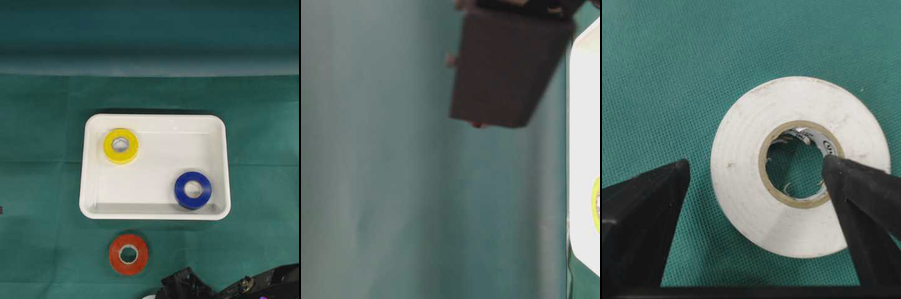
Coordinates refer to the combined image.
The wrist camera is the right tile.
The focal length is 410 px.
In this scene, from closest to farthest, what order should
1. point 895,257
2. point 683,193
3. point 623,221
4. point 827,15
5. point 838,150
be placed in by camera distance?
1. point 623,221
2. point 895,257
3. point 683,193
4. point 838,150
5. point 827,15

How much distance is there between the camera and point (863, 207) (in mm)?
117

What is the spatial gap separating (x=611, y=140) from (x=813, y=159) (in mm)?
91

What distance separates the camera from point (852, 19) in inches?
7.85

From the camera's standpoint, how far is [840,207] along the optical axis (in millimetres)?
139

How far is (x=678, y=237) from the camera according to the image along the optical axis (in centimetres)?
17.5

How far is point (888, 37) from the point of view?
0.200 metres

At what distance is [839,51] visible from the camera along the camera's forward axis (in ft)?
0.643

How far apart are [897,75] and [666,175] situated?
0.127 metres

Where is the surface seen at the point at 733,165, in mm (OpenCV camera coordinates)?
(-7, 6, 163)

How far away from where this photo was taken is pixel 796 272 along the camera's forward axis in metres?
0.179

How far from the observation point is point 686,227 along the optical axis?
0.577ft

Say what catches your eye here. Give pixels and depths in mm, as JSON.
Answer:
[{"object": "white tape", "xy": [799, 167], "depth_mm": 185}]

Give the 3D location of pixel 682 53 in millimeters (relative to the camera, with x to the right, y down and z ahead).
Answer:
(-32, -44, 187)

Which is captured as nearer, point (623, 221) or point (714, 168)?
point (623, 221)

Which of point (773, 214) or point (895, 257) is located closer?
point (895, 257)
